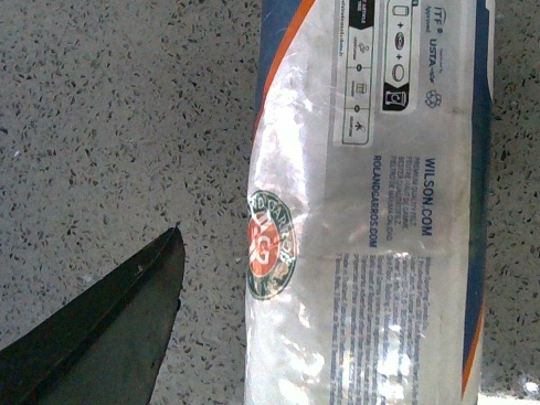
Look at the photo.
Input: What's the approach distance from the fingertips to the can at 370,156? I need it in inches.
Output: 0.7
